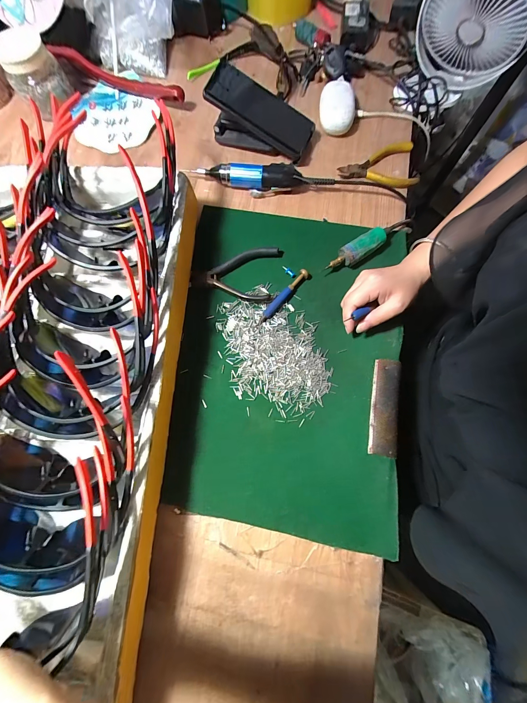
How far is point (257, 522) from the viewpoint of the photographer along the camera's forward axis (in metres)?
0.326

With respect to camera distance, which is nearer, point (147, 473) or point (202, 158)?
point (147, 473)

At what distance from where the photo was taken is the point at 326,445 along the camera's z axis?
1.138ft

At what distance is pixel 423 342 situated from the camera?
18.98 inches

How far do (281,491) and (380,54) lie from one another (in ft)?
2.522

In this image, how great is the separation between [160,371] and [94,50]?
0.675m

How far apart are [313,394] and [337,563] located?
0.186m

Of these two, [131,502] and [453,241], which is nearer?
[131,502]

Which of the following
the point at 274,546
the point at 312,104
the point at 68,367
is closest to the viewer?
the point at 68,367

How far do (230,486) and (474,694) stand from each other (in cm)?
79.0

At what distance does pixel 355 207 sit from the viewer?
1.437 feet

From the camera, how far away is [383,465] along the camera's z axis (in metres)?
0.333

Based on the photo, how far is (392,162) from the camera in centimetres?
45.7

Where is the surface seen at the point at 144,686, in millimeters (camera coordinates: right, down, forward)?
(-119, 335, 282)

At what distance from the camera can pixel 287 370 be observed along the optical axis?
1.205 feet

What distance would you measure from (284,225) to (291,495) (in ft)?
1.233

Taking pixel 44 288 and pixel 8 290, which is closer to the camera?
pixel 8 290

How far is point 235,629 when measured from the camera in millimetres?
302

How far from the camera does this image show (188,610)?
30.9cm

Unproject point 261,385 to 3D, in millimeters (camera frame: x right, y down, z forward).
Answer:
(-2, 44, 365)

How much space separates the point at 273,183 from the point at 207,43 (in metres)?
0.427

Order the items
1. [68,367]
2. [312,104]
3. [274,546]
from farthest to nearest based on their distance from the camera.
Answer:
[312,104] → [274,546] → [68,367]

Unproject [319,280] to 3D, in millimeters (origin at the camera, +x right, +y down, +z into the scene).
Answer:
(80, -101, 405)
